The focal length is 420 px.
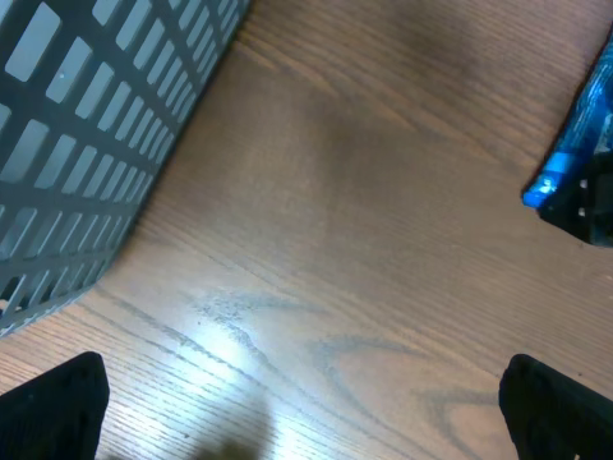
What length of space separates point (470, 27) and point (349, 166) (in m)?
0.17

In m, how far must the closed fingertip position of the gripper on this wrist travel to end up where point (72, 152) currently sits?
0.16

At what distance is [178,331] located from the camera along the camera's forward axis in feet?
1.17

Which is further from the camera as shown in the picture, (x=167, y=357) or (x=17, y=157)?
(x=167, y=357)

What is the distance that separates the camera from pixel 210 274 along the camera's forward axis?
1.183 feet

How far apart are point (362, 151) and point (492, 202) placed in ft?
0.42

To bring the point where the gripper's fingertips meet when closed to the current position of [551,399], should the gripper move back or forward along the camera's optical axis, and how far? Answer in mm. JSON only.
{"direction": "back", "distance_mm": 18}

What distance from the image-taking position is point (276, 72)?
372 millimetres

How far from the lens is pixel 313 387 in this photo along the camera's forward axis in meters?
0.36

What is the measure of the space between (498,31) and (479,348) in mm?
291

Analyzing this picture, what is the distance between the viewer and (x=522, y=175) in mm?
379

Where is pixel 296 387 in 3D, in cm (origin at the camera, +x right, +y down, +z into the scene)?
(-0.9, 13.7, 36.0)

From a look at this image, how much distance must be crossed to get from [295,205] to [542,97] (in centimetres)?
25.0

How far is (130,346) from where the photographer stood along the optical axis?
13.95 inches

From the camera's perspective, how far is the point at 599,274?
379 mm

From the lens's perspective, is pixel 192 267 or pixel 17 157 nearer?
pixel 17 157

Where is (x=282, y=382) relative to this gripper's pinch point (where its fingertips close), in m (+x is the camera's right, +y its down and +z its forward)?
(-0.019, 0.099, 0.264)

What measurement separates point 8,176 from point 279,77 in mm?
262

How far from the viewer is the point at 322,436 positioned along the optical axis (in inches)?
14.12

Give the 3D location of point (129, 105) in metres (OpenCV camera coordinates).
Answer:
(-0.098, -0.069, 0.228)

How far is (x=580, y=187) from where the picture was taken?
308 mm

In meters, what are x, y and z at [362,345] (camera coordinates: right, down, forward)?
(0.048, 0.102, 0.364)

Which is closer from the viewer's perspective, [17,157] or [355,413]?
[17,157]

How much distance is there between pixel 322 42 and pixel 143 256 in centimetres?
24.8

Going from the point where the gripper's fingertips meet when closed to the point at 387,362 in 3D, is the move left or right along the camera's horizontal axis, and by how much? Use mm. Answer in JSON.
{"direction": "right", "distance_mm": 73}
